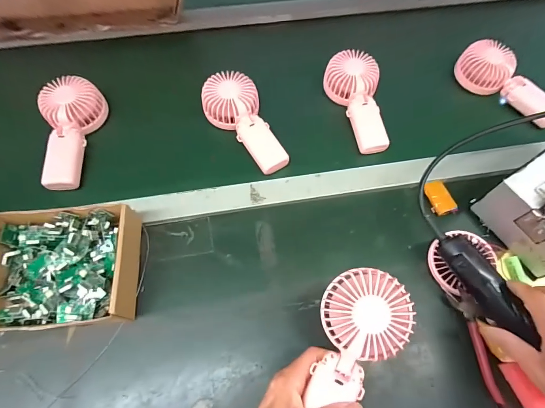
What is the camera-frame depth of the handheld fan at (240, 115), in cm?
47.6
